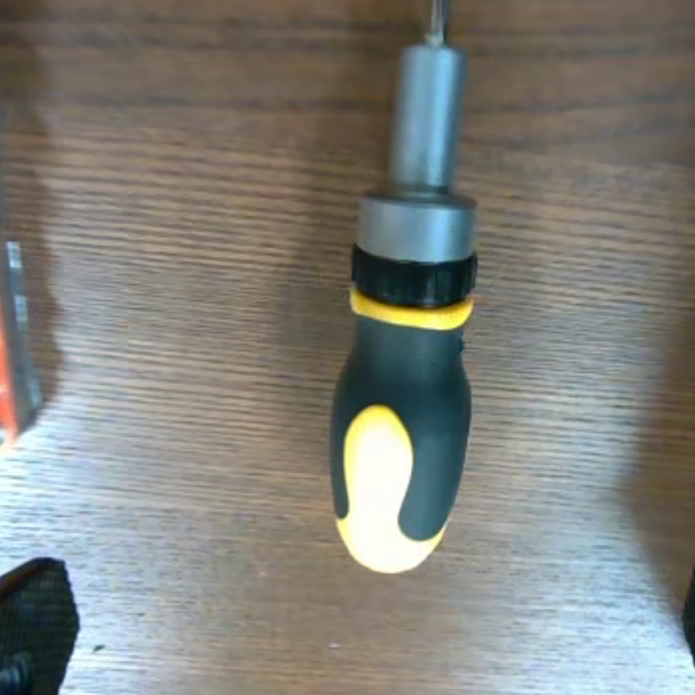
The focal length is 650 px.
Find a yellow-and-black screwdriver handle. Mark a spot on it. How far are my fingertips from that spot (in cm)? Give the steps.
Where the fingertips would meet: pixel (379, 590), depth ≈ 9.5 cm
Yellow-and-black screwdriver handle: pixel (404, 392), depth ≈ 12.5 cm
Forward = object depth - fingertip depth = 12.5 - 9.5 = 3.0 cm
Right of the fingertips ≈ 0.5 cm
Down from the fingertips ≈ -2.8 cm
Distance = √(forward² + right² + down²) = √(3.0² + 0.5² + (-2.8)²) = 4.1 cm
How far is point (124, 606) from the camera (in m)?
0.193
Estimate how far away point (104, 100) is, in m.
0.126
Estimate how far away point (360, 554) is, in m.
0.144
